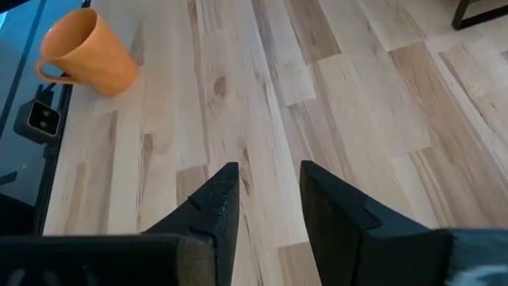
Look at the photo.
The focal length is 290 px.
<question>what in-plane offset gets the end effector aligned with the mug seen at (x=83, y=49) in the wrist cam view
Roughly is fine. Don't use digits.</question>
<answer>left eight inches; up one inch</answer>
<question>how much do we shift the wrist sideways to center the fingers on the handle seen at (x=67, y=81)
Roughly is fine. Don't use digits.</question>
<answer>left ten inches</answer>
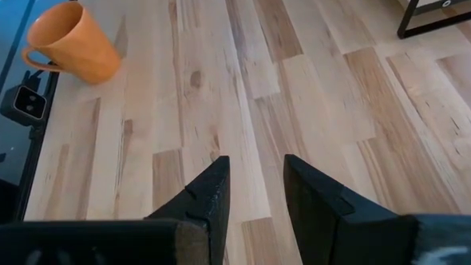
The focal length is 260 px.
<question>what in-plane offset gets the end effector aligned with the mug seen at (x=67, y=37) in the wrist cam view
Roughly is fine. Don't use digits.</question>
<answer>left nine inches; up two inches</answer>
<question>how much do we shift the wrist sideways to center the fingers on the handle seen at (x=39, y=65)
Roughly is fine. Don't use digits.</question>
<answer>left twelve inches</answer>
